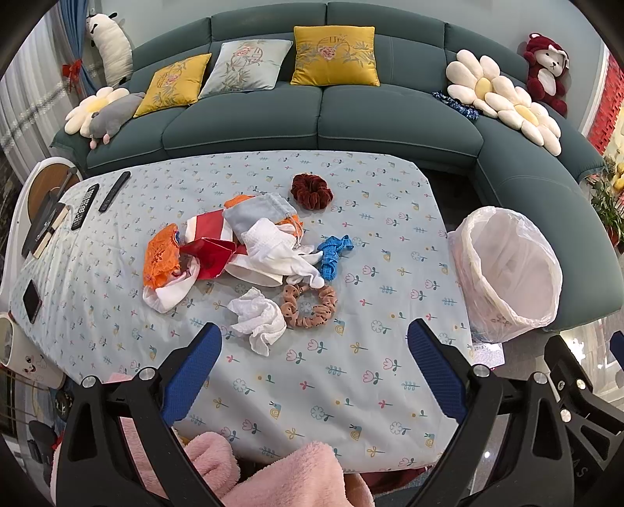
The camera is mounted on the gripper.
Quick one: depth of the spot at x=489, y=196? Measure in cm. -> 70.8 centimeters.
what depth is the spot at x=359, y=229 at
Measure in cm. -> 38.8 centimeters.
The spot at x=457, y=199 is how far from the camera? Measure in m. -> 1.058 meters.
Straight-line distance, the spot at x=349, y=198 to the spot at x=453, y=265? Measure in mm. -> 219 millimeters.
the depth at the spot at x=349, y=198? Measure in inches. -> 16.9 inches.
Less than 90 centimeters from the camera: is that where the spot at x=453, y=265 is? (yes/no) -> Yes.
